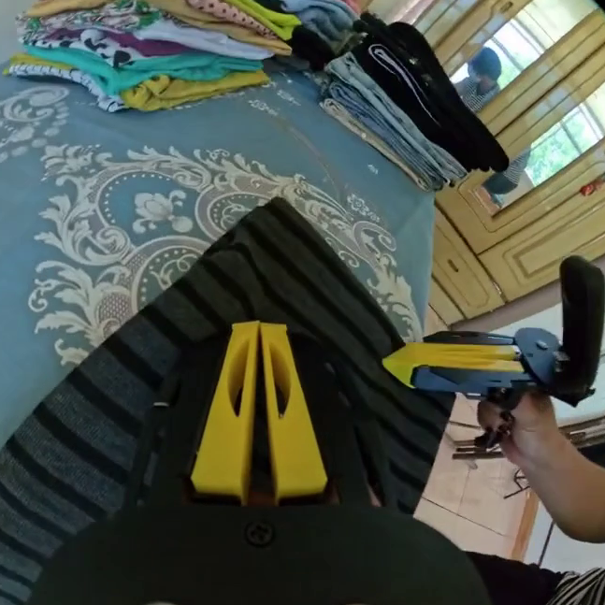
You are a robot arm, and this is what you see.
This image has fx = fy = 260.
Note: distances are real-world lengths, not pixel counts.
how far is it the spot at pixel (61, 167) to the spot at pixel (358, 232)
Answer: Approximately 0.317 m
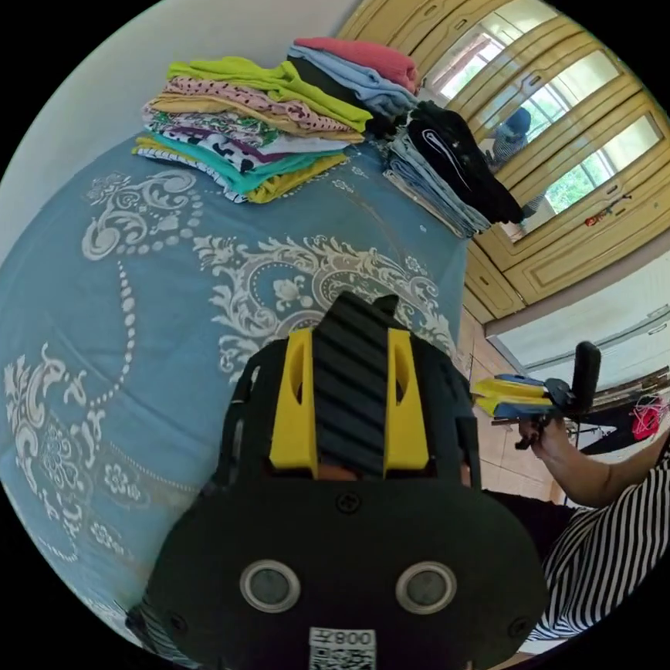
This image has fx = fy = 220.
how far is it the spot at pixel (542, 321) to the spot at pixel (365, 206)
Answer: Approximately 1.363 m
